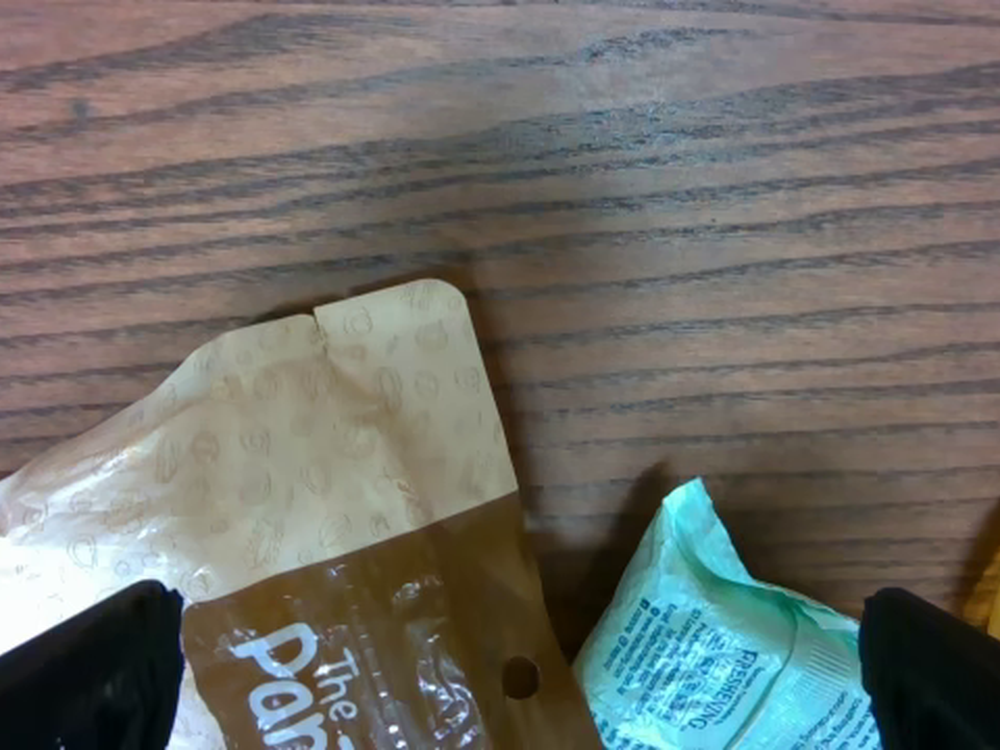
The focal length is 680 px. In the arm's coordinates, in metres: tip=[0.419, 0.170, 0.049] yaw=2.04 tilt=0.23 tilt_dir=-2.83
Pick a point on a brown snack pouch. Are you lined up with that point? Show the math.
Brown snack pouch: pixel (290, 488)
Spot straight below the gripper: (531, 522)
Gap right in the image ≈ -0.042 m
Gap up in the image ≈ 0.010 m
Image right, in the arm's axes = (cos(yaw), sin(yaw)) = (cos(2.04), sin(2.04)) = (-0.452, 0.892)
Image up, in the arm's axes = (-sin(yaw), cos(yaw)) = (-0.892, -0.452)
Move = gap right * image right + gap up * image up = -0.042 * (-0.452, 0.892) + 0.010 * (-0.892, -0.452) = (0.010, -0.042) m
New position = tip + move = (0.419, 0.170) + (0.010, -0.042) = (0.429, 0.128) m
Distance to move = sqrt(0.010^2 + (-0.042)^2) = 0.043 m
Lined up (within 0.02 m)? 0.043 >= 0.02, so no
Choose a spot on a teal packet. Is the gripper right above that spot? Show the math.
Teal packet: pixel (717, 663)
Spot straight below the gripper: (531, 522)
Gap right in the image ≈ 0.033 m
Gap up in the image ≈ -0.023 m
Image right, in the arm's axes = (cos(yaw), sin(yaw)) = (cos(2.04), sin(2.04)) = (-0.452, 0.892)
Image up, in the arm's axes = (-sin(yaw), cos(yaw)) = (-0.892, -0.452)
Move = gap right * image right + gap up * image up = 0.033 * (-0.452, 0.892) + (-0.023) * (-0.892, -0.452) = (0.006, 0.040) m
New position = tip + move = (0.419, 0.170) + (0.006, 0.040) = (0.425, 0.210) m
Distance to move = sqrt(0.006^2 + 0.040^2) = 0.040 m
Lined up (within 0.02 m)? 0.040 >= 0.02, so no
